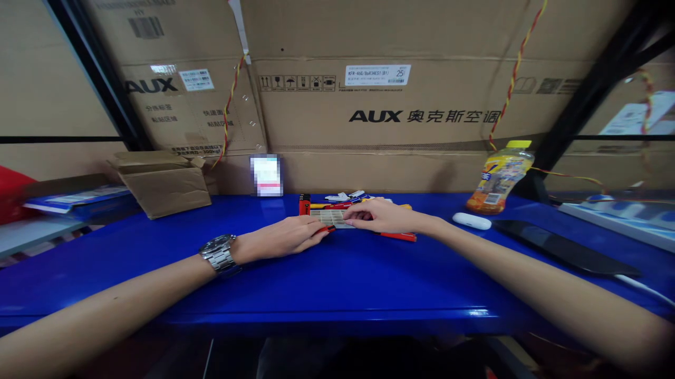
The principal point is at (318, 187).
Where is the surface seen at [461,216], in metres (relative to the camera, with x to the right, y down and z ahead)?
(0.307, 0.082, 0.351)

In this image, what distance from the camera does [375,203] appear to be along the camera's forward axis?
0.265 meters

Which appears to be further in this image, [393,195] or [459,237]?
[393,195]

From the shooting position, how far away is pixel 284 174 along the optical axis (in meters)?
0.503

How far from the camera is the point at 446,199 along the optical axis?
1.637 ft

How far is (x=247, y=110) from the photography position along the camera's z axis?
0.411m

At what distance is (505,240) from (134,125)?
0.890 metres

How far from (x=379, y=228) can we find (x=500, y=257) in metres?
0.133

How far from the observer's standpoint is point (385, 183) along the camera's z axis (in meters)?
0.527

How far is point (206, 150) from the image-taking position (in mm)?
463

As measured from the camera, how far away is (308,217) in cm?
27.8

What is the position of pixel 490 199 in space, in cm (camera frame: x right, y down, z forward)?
(40.0, 3.6, 38.0)

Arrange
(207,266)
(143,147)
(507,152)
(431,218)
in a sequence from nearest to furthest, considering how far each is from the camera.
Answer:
(207,266) → (431,218) → (507,152) → (143,147)

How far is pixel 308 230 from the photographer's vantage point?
0.798 ft

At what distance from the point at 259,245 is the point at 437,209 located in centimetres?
45.0

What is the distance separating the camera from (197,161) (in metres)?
0.427

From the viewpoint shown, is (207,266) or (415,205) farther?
(415,205)

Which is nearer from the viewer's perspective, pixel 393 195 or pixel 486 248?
pixel 486 248

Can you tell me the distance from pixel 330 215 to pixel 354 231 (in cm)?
8.5

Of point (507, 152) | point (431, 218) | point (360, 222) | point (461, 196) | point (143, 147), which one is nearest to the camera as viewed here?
point (431, 218)

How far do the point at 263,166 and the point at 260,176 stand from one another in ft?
0.140

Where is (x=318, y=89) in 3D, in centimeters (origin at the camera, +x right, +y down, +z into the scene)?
(-0.3, -31.6, 39.6)

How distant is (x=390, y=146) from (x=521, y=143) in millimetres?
251
